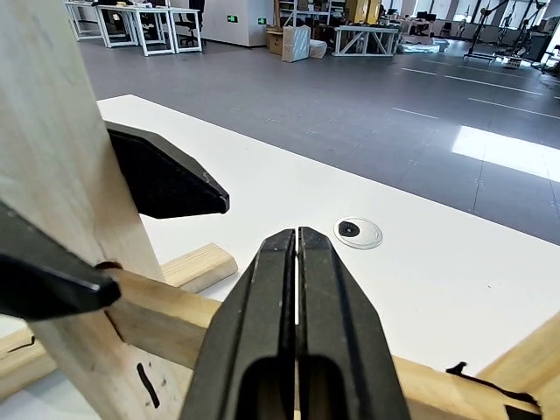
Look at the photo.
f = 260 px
I'd like the distance from the camera to the crossbar at (x=171, y=317).
83 mm
What's the spatial distance between the spot at (x=155, y=325) and the spot at (x=60, y=327)?
28 mm
How far away from the viewer does the spot at (x=107, y=162) sit?
92 mm
